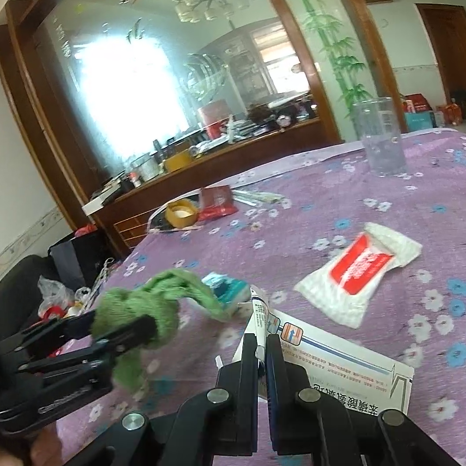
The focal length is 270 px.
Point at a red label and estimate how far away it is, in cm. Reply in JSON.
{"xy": [362, 259], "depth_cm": 25.4}
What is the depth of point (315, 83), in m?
0.731
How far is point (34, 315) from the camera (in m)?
1.018
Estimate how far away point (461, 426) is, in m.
0.121
